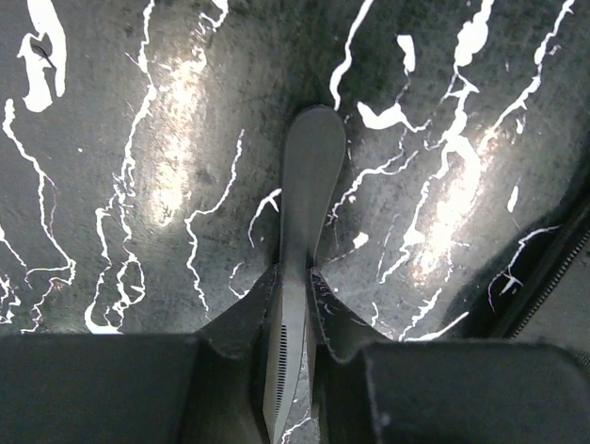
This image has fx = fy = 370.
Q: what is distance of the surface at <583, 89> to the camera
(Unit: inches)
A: 5in
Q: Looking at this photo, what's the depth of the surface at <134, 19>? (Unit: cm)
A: 11cm
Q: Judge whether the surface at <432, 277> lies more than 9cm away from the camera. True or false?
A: true
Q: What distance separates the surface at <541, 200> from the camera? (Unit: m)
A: 0.14m
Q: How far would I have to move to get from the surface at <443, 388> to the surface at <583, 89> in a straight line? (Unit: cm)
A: 13cm
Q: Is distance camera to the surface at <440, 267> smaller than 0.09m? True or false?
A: false
